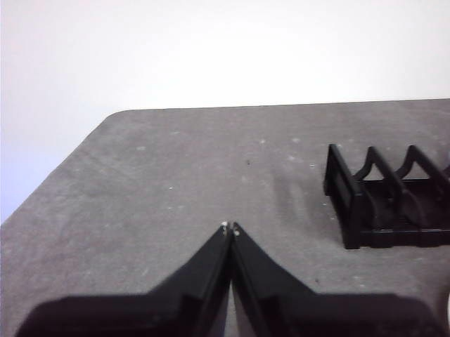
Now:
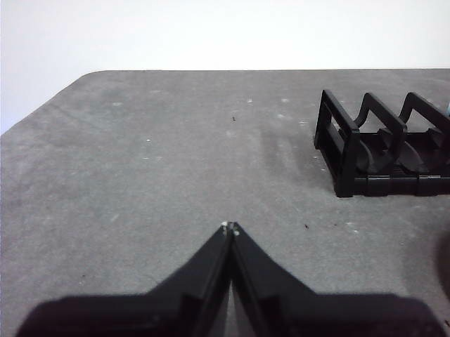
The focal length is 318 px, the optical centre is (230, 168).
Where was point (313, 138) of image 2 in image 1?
[323, 183]
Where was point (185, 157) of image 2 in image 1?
[205, 206]
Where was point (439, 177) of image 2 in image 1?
[439, 230]
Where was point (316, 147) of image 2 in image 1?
[326, 193]
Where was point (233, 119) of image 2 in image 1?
[248, 162]
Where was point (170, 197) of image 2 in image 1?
[193, 250]
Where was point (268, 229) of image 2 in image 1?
hidden
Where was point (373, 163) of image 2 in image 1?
[377, 216]
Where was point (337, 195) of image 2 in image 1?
[346, 246]
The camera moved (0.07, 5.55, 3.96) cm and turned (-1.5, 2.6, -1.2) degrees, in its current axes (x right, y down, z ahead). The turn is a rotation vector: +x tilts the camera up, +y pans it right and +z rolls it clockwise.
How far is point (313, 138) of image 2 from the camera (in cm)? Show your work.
Same point in image 1: (323, 183)
Lens distortion: small
Corrected for the turn = (323, 183) rotated by (1.5, -2.6, 1.2) degrees = (307, 176)
Disparity in y = 176 - 138 = 38 px
Pixels from centre = 176 - 168 = 8 px
Depth = (focal length * move down - pixels from centre * move ahead) / disparity = (318 * 5.55 - 8 * 3.96) / 38 = (1764.9 - 31.68) / 38 = 1733.22 / 38 = 45.6 cm
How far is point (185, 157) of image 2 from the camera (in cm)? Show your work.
Same point in image 1: (205, 206)
Lens distortion: small
Corrected for the turn = (205, 206) rotated by (1.5, -2.6, 1.2) degrees = (190, 197)
Disparity in y = 197 - 157 = 40 px
Pixels from centre = 197 - 168 = 29 px
Depth = (focal length * move down - pixels from centre * move ahead) / disparity = (318 * 5.55 - 29 * 3.96) / 40 = (1764.9 - 114.84) / 40 = 1650.06 / 40 = 41.3 cm
